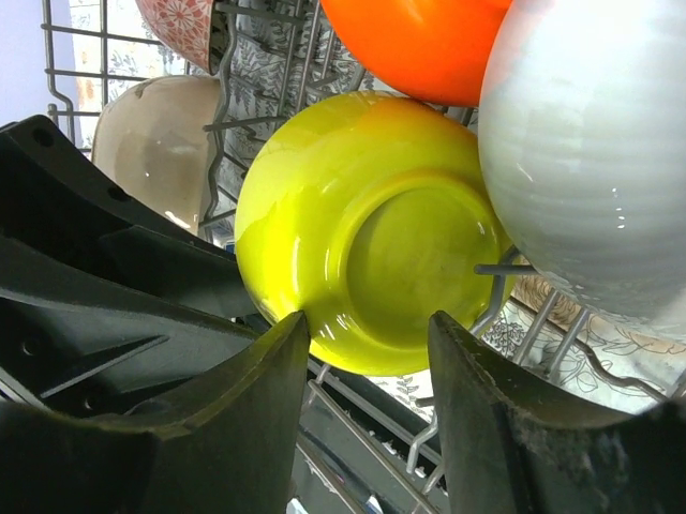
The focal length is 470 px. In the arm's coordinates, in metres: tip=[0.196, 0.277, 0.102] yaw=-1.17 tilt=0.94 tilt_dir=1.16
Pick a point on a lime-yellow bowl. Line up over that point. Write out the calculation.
Lime-yellow bowl: pixel (370, 229)
Spot straight below the gripper: (367, 319)
Error right in the image ≈ 0.001 m
Error up in the image ≈ 0.029 m
Image right, in the arm's axes = (cos(yaw), sin(yaw)) = (cos(-1.17), sin(-1.17)) = (0.390, -0.921)
Image up, in the arm's axes = (-sin(yaw), cos(yaw)) = (0.921, 0.390)
Move = error right · image right + error up · image up = 0.001 · (0.390, -0.921) + 0.029 · (0.921, 0.390) = (0.027, 0.010) m
Goal = tip + move = (0.196, 0.277) + (0.027, 0.010) = (0.223, 0.287) m
Length of the move = √(0.027² + 0.010²) = 0.029 m
Already lined up (within 0.02 m)? 0.029 ≥ 0.02, so no
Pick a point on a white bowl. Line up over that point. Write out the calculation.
White bowl: pixel (152, 152)
Spot straight below the gripper: (367, 319)
Error right in the image ≈ -0.165 m
Error up in the image ≈ 0.051 m
Image right, in the arm's axes = (cos(yaw), sin(yaw)) = (cos(-1.17), sin(-1.17)) = (0.390, -0.921)
Image up, in the arm's axes = (-sin(yaw), cos(yaw)) = (0.921, 0.390)
Move = error right · image right + error up · image up = -0.165 · (0.390, -0.921) + 0.051 · (0.921, 0.390) = (-0.017, 0.172) m
Goal = tip + move = (0.196, 0.277) + (-0.017, 0.172) = (0.179, 0.449) m
Length of the move = √((-0.017)² + 0.172²) = 0.173 m
Already lined up (within 0.02 m)? 0.173 ≥ 0.02, so no
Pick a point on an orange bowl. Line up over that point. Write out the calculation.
Orange bowl: pixel (420, 42)
Spot straight below the gripper: (367, 319)
Error right in the image ≈ 0.008 m
Error up in the image ≈ 0.083 m
Image right, in the arm's axes = (cos(yaw), sin(yaw)) = (cos(-1.17), sin(-1.17)) = (0.390, -0.921)
Image up, in the arm's axes = (-sin(yaw), cos(yaw)) = (0.921, 0.390)
Move = error right · image right + error up · image up = 0.008 · (0.390, -0.921) + 0.083 · (0.921, 0.390) = (0.080, 0.025) m
Goal = tip + move = (0.196, 0.277) + (0.080, 0.025) = (0.276, 0.302) m
Length of the move = √(0.080² + 0.025²) = 0.084 m
Already lined up (within 0.02 m)? 0.084 ≥ 0.02, so no
